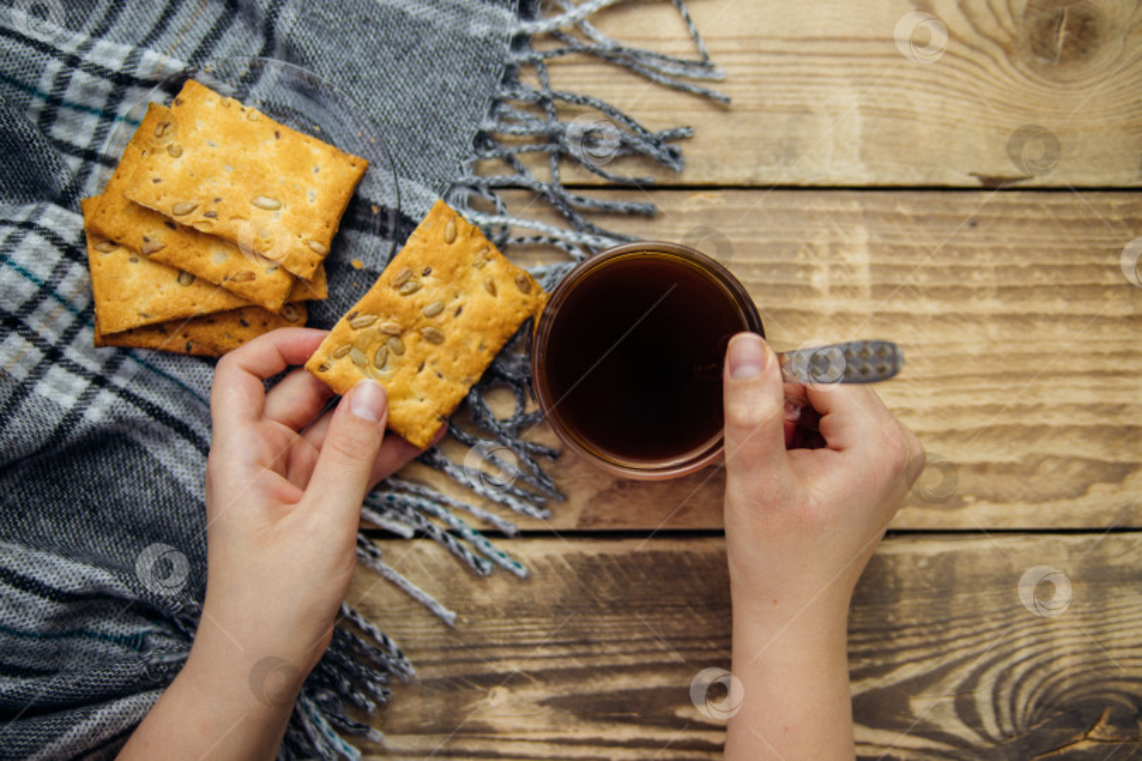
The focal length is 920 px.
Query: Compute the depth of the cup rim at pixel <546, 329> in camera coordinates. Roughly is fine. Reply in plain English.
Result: The cup rim at pixel <546, 329> is at a depth of 317 millimetres.
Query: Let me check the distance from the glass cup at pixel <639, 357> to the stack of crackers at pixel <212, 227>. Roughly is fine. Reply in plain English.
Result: Going straight from the glass cup at pixel <639, 357> to the stack of crackers at pixel <212, 227> covers 158 millimetres.
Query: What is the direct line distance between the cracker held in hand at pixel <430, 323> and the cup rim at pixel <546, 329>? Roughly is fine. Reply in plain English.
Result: The distance of the cracker held in hand at pixel <430, 323> from the cup rim at pixel <546, 329> is about 46 millimetres.
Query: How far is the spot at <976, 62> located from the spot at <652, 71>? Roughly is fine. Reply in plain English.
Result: A straight line from the spot at <976, 62> to the spot at <652, 71> would be 129 millimetres long.
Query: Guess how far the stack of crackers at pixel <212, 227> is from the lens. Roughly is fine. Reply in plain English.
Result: The range from the camera to the stack of crackers at pixel <212, 227> is 325 millimetres.
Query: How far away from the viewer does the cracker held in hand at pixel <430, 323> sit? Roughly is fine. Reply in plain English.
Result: The distance from the camera to the cracker held in hand at pixel <430, 323> is 335 millimetres.
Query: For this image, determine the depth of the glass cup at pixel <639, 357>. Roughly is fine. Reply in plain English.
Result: The scene depth at the glass cup at pixel <639, 357> is 332 millimetres.
